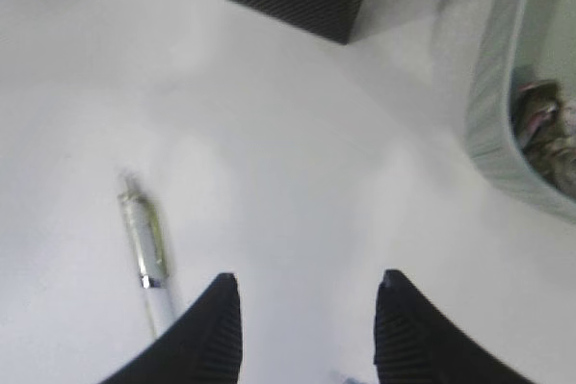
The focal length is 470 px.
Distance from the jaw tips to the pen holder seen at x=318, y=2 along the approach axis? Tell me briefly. About 129 millimetres.
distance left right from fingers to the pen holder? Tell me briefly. It comes to 8 millimetres to the right.
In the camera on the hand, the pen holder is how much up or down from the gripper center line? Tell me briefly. Just 60 millimetres up.
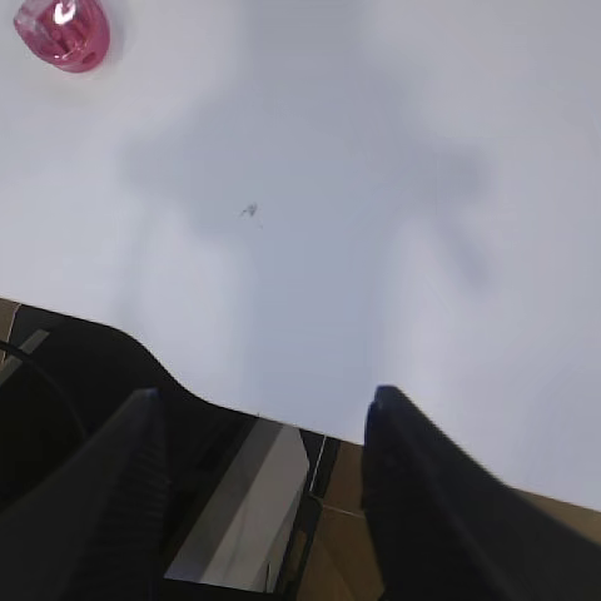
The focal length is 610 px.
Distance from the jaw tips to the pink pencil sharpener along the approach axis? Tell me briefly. About 205 millimetres.
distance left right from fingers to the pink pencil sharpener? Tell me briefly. It comes to 83 millimetres to the left.
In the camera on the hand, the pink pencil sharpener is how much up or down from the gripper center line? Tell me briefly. Just 58 millimetres up.
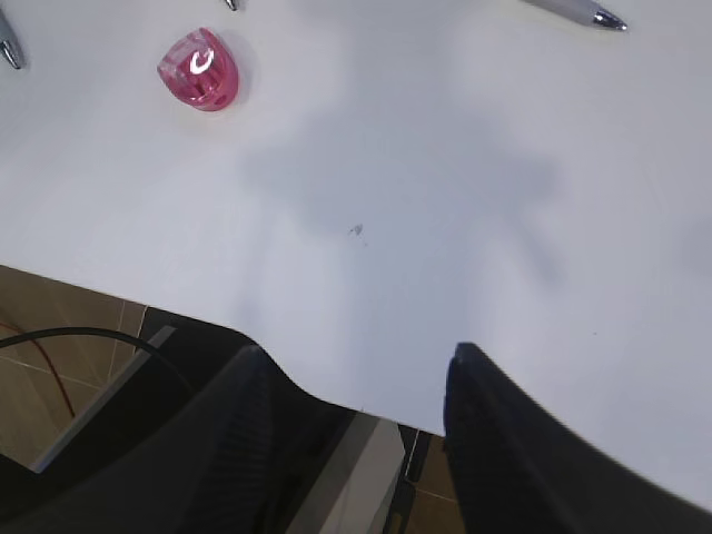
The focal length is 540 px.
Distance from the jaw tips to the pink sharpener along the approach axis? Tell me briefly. About 209 millimetres.
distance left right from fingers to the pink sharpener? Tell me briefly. It comes to 79 millimetres to the left.
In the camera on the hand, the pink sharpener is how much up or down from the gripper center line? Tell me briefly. Just 38 millimetres up.
